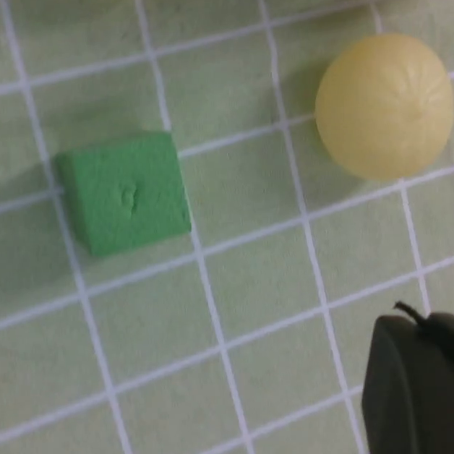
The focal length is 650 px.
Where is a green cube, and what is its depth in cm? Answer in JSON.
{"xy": [120, 174], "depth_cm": 20.8}
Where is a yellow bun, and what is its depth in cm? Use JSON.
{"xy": [384, 100], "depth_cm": 23.1}
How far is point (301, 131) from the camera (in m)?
0.261
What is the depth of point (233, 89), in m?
0.251
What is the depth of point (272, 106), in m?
0.256
